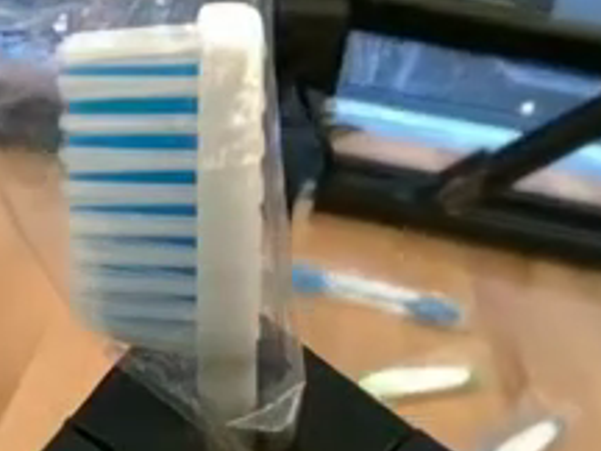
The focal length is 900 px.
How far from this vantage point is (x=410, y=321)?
0.54m

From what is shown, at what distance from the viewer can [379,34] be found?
3.483 ft

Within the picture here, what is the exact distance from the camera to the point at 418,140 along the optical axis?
0.77 m

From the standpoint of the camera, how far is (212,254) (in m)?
0.08

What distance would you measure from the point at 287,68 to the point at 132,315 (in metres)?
0.52

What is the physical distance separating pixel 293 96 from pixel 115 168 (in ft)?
1.98

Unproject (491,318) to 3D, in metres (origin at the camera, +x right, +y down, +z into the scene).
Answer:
(0.107, 0.054, 0.563)

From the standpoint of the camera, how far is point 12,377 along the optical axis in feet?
1.34

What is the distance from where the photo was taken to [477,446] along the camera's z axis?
452mm

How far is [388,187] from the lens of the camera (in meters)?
0.65

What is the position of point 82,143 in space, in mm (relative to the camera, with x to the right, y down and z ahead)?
(-21, -8, 85)

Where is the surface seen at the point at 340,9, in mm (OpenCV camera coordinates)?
(22, -135, 576)

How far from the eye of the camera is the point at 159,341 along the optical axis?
8.6 centimetres

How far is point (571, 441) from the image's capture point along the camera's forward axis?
0.47m
